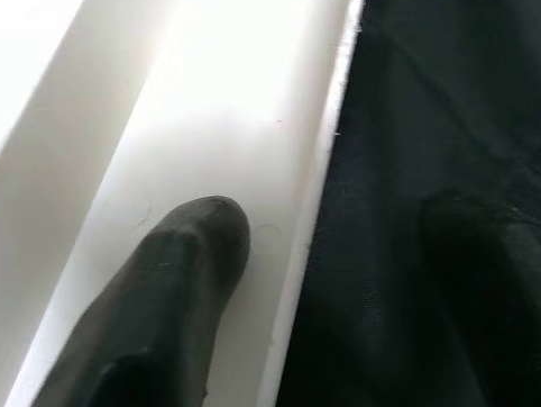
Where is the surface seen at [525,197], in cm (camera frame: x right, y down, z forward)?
(6.8, -0.2, 11.8)

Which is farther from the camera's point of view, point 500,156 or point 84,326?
point 500,156

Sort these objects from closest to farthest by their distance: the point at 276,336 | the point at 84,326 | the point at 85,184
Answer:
1. the point at 84,326
2. the point at 276,336
3. the point at 85,184

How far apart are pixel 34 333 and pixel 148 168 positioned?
49 mm

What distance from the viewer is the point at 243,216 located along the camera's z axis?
103 millimetres

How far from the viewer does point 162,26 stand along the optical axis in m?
0.153

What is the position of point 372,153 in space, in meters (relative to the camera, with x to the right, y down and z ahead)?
(0.029, -0.014, 0.129)

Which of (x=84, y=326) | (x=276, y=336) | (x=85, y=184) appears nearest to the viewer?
(x=84, y=326)

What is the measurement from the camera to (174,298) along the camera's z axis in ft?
0.207

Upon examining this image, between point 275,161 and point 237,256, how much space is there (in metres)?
0.042

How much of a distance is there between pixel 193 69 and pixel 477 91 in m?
0.085

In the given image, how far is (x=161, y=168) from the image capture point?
0.130 m

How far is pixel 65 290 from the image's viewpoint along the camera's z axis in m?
0.116

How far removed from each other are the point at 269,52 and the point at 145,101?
0.136 feet

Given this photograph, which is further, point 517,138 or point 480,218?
point 517,138

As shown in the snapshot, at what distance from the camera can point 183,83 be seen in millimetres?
143

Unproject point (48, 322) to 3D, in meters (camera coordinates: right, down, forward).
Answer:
(-0.053, 0.028, 0.113)

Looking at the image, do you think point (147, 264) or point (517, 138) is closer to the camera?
point (147, 264)

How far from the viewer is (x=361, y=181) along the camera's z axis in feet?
0.407

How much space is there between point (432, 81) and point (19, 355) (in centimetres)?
13.0

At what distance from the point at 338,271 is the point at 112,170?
0.225ft

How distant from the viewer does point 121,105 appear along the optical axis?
13.9 cm

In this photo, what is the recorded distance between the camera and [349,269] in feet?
0.361
